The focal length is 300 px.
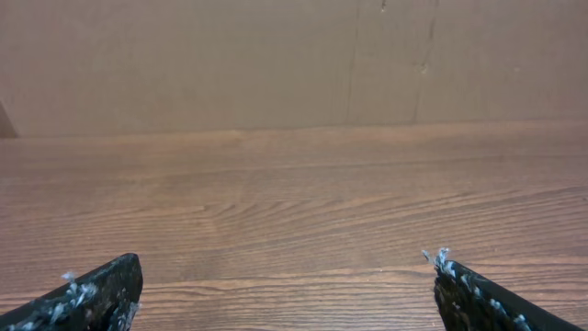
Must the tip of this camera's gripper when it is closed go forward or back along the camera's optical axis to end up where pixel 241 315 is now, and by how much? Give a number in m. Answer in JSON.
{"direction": "forward", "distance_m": 0.167}

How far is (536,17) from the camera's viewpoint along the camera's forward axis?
0.556 metres

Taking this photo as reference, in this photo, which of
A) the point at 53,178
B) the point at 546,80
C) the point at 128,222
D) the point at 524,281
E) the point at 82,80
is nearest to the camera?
the point at 524,281

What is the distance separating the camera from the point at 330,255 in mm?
323

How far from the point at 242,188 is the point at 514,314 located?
0.390 m

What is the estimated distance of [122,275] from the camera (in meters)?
0.084

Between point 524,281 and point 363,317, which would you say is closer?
point 363,317

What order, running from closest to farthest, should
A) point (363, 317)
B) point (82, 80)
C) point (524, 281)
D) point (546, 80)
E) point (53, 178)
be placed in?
point (363, 317)
point (524, 281)
point (53, 178)
point (82, 80)
point (546, 80)

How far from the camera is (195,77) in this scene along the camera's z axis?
22.28 inches

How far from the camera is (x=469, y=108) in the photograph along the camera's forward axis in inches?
24.94

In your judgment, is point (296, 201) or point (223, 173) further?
point (223, 173)

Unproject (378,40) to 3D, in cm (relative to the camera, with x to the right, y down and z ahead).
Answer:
(15.8, -23.5, 55.8)

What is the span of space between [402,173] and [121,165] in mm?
459

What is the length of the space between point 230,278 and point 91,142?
0.457 m

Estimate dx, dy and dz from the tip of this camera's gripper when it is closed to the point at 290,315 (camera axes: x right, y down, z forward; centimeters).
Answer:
(-0.3, 9.8, 16.6)

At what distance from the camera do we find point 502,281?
11.42 inches

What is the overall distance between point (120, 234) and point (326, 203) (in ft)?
0.838

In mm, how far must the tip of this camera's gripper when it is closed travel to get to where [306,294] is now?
205

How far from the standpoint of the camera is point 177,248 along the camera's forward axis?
13.10 inches

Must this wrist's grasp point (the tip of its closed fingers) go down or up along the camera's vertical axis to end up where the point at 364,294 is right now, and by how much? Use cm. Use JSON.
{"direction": "down", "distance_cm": 8.7}

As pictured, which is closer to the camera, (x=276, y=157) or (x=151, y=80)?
(x=276, y=157)

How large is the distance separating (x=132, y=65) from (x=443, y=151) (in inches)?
23.05

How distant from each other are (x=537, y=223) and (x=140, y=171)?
561 mm

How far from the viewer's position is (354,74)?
583 mm

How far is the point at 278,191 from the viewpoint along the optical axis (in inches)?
16.83

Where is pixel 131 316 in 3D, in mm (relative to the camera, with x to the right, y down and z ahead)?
(-49, 46, 90)

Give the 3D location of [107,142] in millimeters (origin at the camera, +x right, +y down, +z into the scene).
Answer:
(-363, -44, 572)
